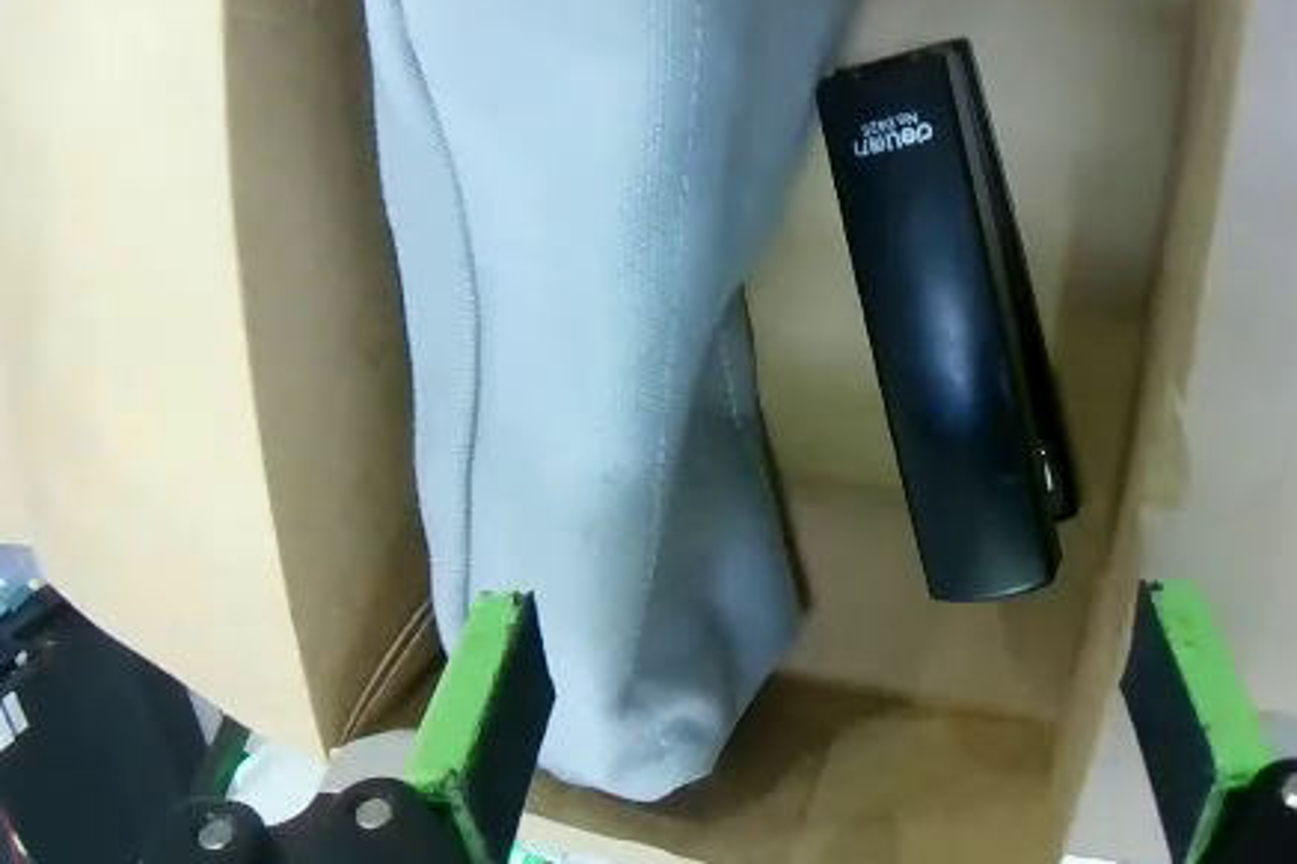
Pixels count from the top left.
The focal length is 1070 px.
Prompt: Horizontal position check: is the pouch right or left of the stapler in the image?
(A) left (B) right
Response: A

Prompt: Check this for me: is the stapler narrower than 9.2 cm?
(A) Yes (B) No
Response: A

